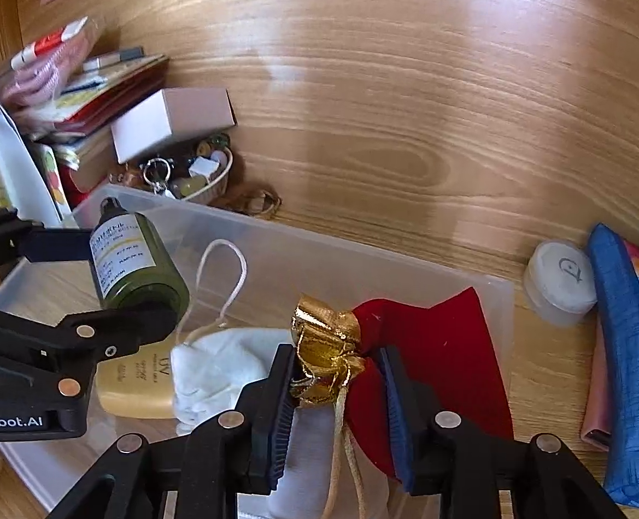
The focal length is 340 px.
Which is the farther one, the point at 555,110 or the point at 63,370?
the point at 555,110

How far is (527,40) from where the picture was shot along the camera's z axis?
0.473 feet

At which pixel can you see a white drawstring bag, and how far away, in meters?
(220, 364), 0.118 meters

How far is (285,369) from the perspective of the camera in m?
0.097

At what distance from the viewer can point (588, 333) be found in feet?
0.631

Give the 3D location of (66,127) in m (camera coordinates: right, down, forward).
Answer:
(-0.186, -0.098, 0.182)

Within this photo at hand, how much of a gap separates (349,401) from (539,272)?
0.625 feet

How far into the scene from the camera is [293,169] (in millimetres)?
272

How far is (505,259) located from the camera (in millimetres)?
249

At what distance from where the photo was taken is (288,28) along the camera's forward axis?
0.195 metres

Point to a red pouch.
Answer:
(427, 348)

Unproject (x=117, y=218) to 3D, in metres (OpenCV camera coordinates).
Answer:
(-0.097, -0.020, 0.142)

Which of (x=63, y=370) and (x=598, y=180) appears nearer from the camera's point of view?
(x=63, y=370)

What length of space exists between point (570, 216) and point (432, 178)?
11.5 centimetres

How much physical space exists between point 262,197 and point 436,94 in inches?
6.50

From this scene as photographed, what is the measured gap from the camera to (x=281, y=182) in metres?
0.283

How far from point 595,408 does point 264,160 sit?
306mm

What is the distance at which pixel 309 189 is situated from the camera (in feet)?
0.917

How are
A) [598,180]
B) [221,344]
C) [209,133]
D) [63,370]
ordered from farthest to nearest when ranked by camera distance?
[209,133], [598,180], [221,344], [63,370]
